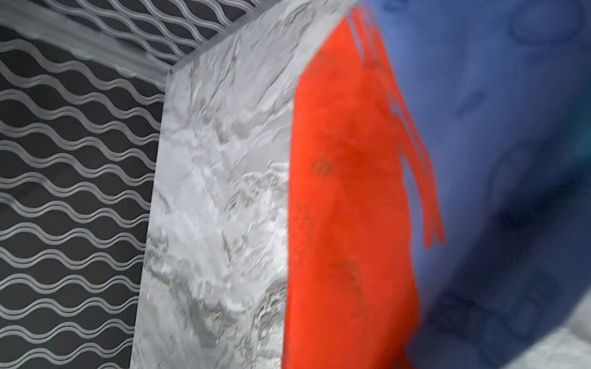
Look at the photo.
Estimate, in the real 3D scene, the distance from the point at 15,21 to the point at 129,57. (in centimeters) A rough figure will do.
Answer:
Roughly 17 centimeters.
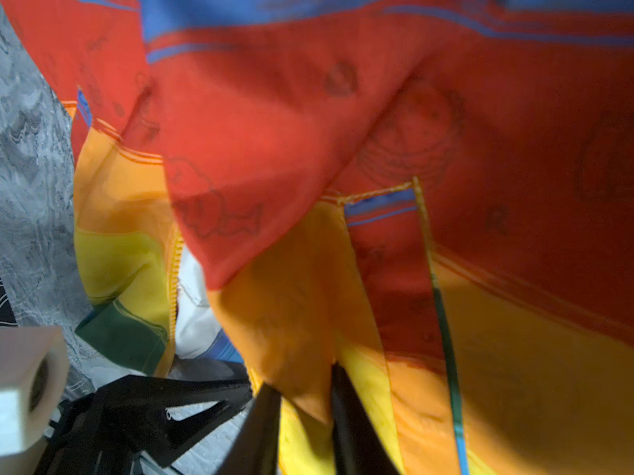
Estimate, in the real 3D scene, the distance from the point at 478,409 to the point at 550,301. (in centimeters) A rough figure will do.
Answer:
Roughly 4 centimeters.
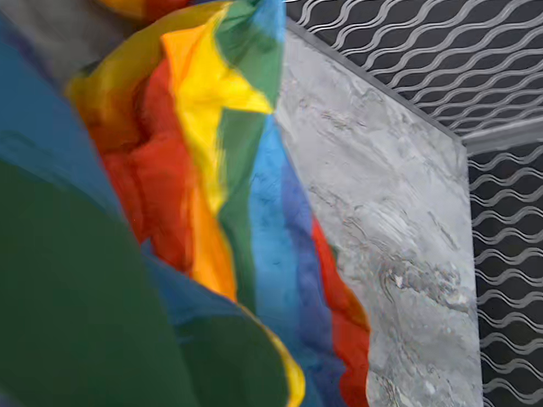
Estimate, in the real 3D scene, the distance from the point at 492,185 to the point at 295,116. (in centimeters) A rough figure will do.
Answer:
Roughly 62 centimeters.
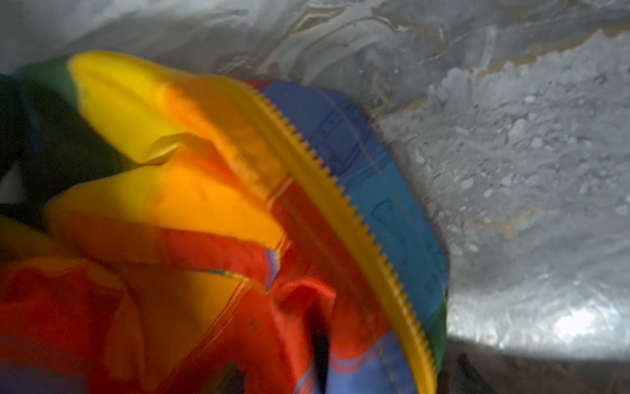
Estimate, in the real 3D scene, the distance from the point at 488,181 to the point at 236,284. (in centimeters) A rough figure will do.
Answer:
Roughly 11 centimeters.
